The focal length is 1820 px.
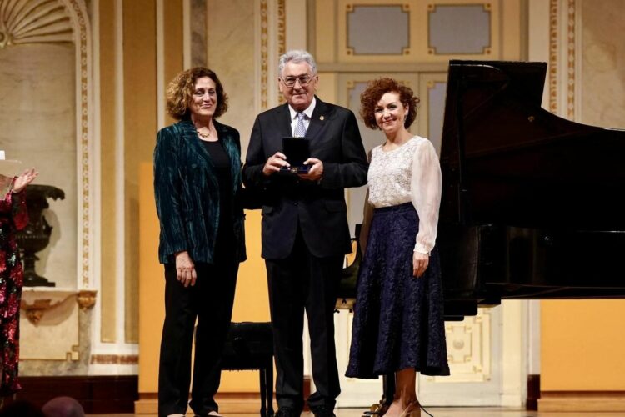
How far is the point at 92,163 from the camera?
1364 cm

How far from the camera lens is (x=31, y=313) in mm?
13397

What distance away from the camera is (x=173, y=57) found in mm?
13685

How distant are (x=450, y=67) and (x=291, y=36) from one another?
5580mm

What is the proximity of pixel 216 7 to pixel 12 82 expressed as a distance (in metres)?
1.66

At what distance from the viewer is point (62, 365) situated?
13.5 meters

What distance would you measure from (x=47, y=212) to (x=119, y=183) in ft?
1.92

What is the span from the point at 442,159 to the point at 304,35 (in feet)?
16.6

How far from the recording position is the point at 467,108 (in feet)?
27.8

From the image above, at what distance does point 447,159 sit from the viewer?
348 inches

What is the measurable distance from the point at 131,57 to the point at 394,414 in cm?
659

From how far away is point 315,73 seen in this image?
749 cm

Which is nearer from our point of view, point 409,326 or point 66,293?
point 409,326

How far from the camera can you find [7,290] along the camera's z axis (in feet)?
31.9

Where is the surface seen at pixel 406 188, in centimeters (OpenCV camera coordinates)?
(39, -8, 763)

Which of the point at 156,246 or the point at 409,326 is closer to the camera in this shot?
the point at 409,326

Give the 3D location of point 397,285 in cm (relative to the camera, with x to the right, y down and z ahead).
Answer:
(36, 32, 761)

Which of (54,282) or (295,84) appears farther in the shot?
(54,282)

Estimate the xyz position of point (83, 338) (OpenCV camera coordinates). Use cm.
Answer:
(-170, 97, 1355)

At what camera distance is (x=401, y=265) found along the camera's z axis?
300 inches

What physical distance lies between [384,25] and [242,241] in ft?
22.0
